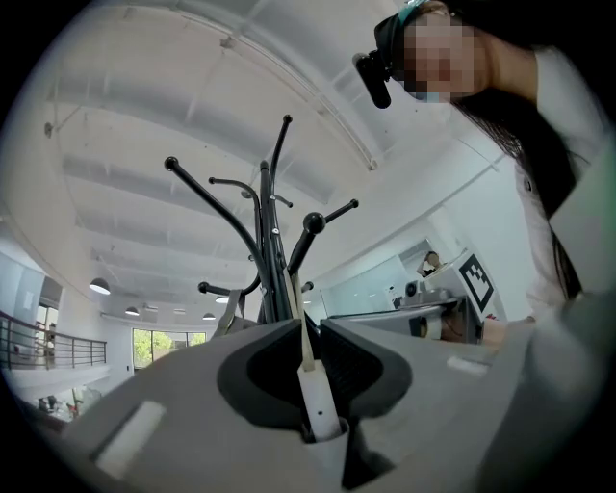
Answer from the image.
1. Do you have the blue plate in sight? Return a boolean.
False
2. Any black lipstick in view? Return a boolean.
False
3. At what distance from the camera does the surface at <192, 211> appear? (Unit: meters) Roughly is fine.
2.5 m.
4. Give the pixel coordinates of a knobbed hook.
<313, 223>
